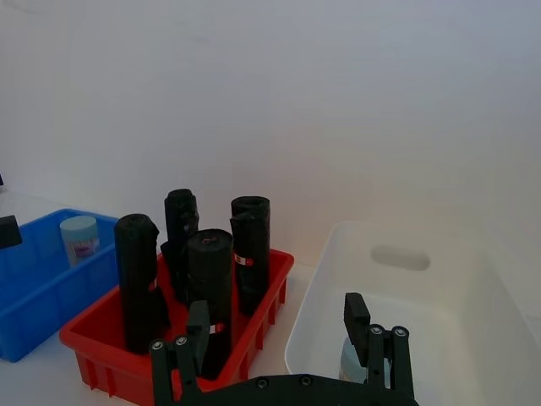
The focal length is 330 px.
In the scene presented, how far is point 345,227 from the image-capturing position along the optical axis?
1.576 feet

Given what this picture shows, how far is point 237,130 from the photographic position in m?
0.541

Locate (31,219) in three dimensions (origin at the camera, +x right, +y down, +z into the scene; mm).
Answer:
(-496, 34, 688)

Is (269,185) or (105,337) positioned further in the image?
(269,185)

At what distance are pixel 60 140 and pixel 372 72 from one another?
629 millimetres

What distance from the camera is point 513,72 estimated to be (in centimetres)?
38.7

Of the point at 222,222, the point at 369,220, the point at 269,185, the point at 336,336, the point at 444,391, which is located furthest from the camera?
the point at 222,222

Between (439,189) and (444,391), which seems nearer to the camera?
(444,391)

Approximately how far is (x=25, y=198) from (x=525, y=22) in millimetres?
970

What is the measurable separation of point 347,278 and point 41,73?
0.687 meters

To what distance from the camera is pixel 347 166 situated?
0.497m

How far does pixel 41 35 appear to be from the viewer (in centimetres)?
61.3

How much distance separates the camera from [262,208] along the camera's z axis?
392 mm

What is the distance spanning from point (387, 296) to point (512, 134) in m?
0.270

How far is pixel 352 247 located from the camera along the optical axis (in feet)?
1.601

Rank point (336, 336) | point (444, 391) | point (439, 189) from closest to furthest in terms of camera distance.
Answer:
point (444, 391), point (336, 336), point (439, 189)

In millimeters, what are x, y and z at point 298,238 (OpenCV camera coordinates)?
(51, 61, 571)

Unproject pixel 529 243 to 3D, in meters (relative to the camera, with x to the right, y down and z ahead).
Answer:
(0.350, 0.053, 0.443)

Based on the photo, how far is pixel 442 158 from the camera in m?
0.446

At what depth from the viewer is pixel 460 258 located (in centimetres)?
44.0

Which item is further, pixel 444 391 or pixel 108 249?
pixel 108 249

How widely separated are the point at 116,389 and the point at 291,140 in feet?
1.268
